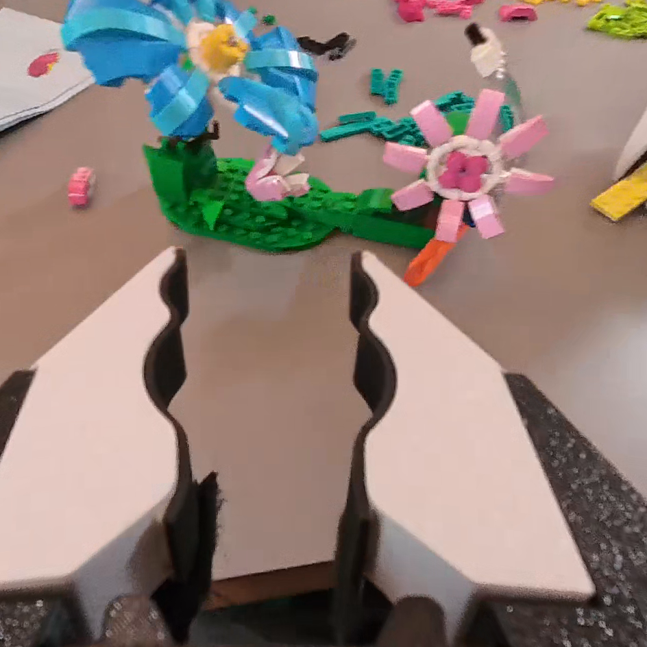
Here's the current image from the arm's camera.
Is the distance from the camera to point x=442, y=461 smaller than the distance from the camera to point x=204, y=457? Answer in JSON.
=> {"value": true}
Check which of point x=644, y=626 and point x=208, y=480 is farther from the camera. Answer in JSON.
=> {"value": "point x=208, y=480"}
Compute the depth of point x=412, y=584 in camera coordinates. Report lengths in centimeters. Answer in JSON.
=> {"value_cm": 7.2}
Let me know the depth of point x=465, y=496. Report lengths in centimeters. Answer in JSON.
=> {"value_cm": 7.5}
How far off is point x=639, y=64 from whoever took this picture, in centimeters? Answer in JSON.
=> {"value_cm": 43.8}
